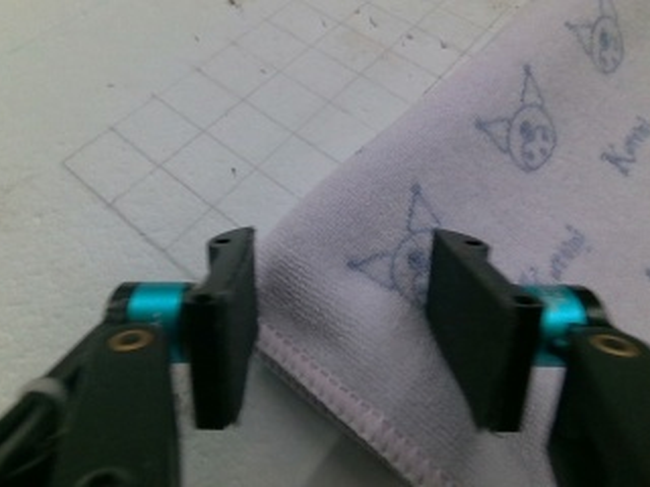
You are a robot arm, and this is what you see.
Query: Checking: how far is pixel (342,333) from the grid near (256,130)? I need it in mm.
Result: Close to 83 millimeters.
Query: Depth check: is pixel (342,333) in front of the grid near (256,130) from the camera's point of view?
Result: Yep
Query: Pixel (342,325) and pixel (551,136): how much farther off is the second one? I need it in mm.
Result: Roughly 55 millimeters farther from the camera.
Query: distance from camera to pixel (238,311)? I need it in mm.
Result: 76 millimeters or so.
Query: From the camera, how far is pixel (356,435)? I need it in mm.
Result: Around 86 millimeters.
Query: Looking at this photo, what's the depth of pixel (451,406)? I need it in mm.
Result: 92 millimeters or so.
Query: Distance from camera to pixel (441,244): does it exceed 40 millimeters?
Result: Yep
